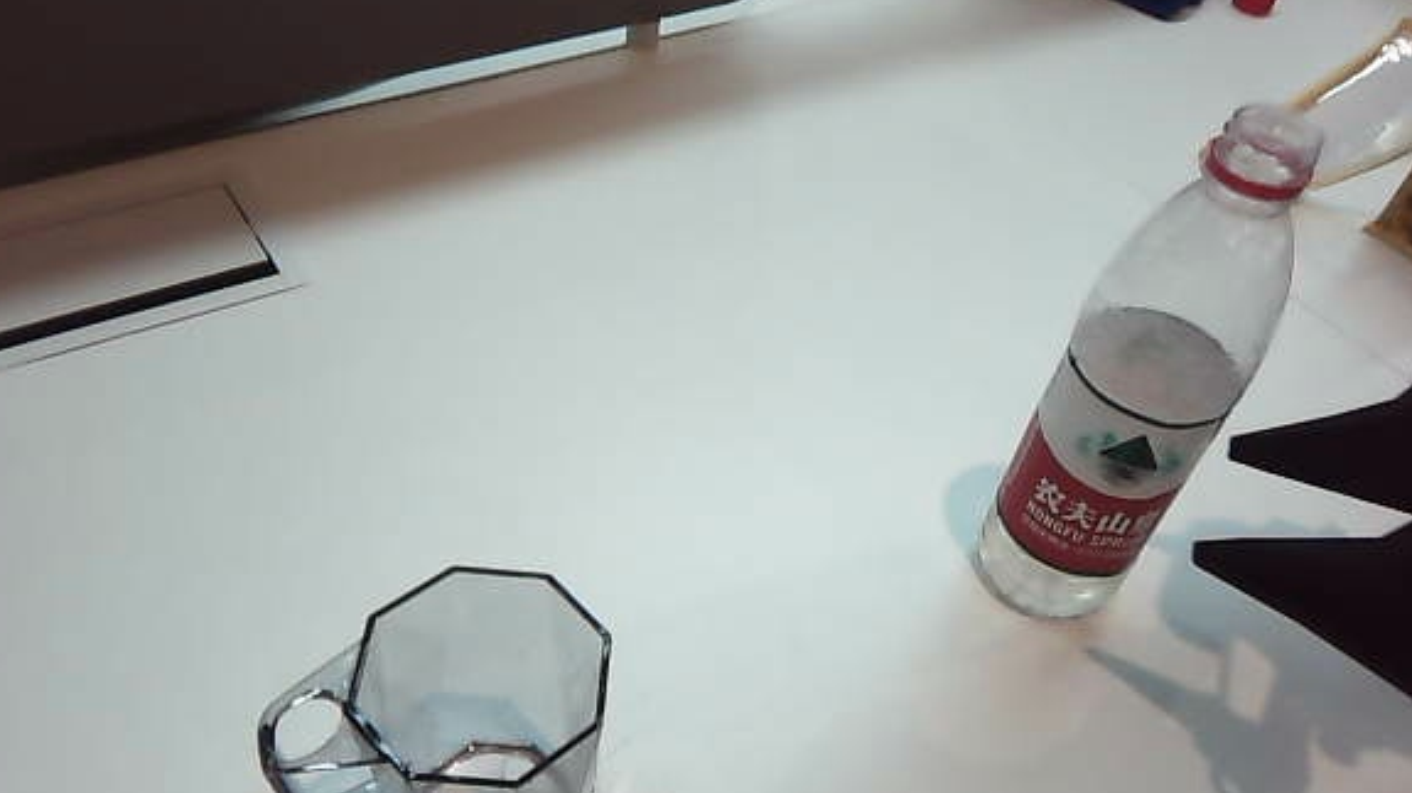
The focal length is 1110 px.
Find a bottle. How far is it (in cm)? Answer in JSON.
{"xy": [1179, 317], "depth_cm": 37.9}
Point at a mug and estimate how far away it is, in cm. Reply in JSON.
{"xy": [430, 678], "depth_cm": 39.2}
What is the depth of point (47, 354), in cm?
56.0
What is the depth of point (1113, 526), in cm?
44.4
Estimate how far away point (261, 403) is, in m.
0.549
